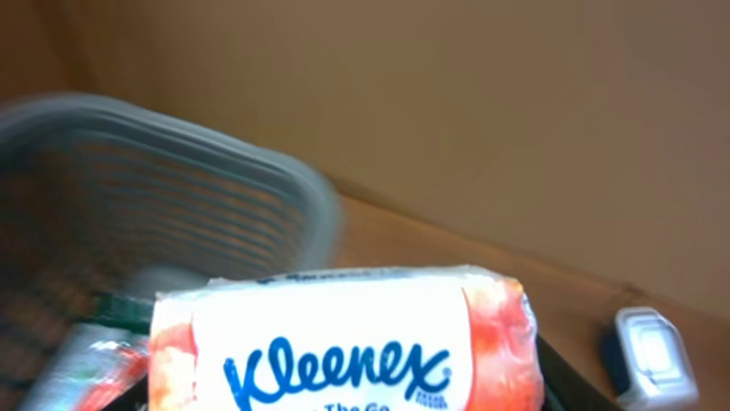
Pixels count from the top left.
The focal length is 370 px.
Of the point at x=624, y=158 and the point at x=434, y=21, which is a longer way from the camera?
the point at x=624, y=158
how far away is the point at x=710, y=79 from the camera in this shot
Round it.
40 centimeters
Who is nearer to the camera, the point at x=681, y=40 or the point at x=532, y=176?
the point at x=681, y=40
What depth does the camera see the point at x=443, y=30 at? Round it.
43 centimeters
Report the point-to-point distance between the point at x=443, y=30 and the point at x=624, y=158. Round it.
30 centimeters
